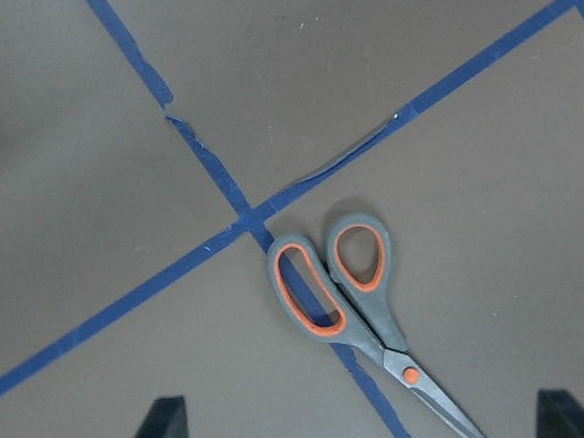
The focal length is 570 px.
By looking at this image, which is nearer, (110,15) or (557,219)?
(110,15)

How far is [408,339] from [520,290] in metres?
0.077

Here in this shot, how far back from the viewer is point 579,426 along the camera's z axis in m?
0.123

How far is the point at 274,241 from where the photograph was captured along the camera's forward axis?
0.341 meters

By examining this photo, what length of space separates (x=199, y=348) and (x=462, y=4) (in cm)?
26.0

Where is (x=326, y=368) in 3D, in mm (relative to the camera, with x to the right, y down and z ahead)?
(21, 94, 364)

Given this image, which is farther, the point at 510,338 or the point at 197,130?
the point at 510,338

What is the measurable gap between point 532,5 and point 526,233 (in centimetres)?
13.8

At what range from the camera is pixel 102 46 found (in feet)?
1.077

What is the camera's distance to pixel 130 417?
14.34 inches

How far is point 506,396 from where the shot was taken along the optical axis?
371mm

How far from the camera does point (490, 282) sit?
1.177 feet

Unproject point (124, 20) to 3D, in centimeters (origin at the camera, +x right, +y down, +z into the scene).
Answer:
(-9.5, -11.3, 32.6)

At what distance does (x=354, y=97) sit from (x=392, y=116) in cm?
2.6

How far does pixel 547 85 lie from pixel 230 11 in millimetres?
194

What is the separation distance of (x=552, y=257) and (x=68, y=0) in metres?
0.327

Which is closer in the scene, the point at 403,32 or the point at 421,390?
the point at 403,32

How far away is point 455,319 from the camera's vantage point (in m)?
0.362

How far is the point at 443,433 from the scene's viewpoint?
374 mm

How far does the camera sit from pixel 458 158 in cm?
34.6

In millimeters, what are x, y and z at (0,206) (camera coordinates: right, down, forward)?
(-169, -8, 340)
